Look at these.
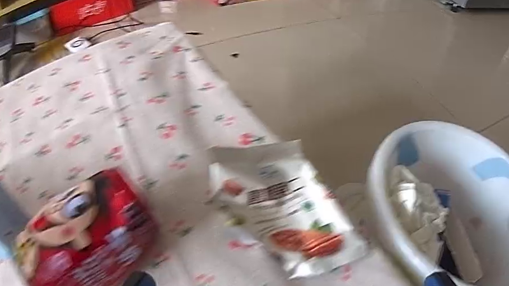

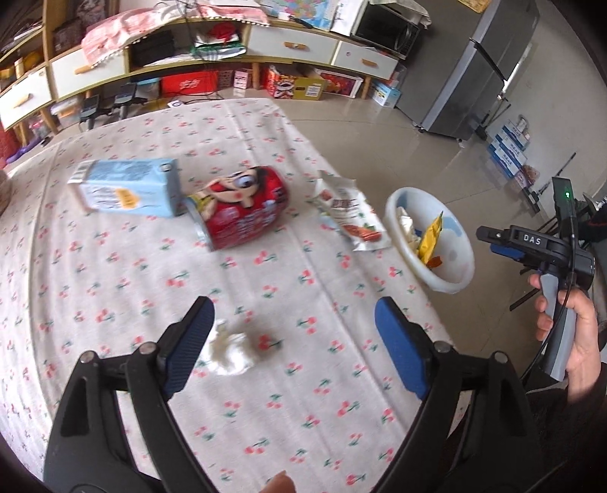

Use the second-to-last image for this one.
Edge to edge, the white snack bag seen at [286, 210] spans 6 centimeters.
